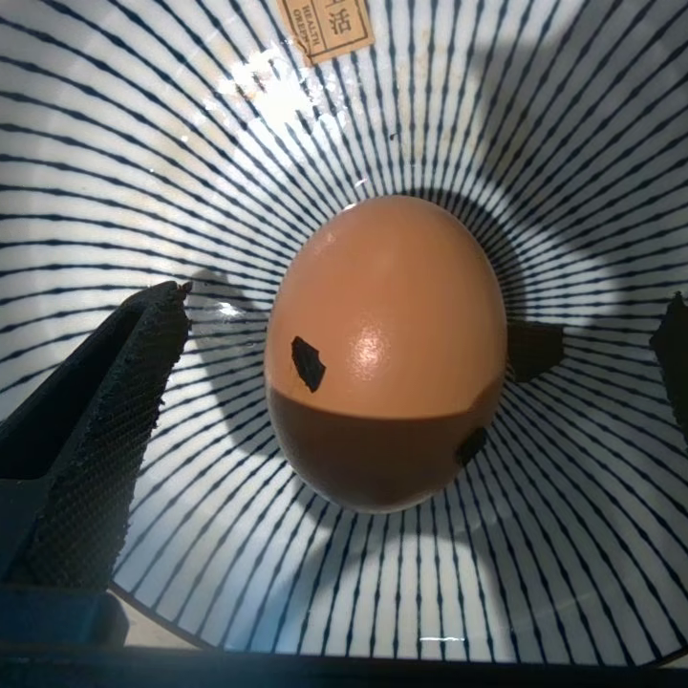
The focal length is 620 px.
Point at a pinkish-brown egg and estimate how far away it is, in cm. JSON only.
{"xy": [388, 354], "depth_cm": 8.9}
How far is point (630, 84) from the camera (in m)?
0.109
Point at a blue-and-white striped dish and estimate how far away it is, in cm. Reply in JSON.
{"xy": [608, 125], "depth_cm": 11.3}
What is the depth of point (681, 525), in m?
0.135
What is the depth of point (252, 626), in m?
0.147
